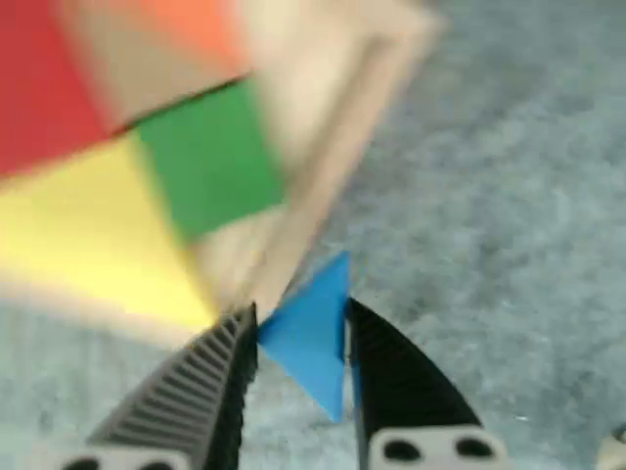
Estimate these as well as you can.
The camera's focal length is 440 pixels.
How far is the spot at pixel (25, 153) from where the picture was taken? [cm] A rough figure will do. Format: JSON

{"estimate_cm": 10}

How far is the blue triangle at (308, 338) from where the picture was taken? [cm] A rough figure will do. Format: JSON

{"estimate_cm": 12}

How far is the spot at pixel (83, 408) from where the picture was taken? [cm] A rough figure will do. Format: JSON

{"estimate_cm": 19}

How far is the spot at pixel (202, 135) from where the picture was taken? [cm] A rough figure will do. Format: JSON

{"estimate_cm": 11}

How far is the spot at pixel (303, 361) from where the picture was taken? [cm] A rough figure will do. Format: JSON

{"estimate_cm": 12}

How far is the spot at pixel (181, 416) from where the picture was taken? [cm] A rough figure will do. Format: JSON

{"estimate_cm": 8}

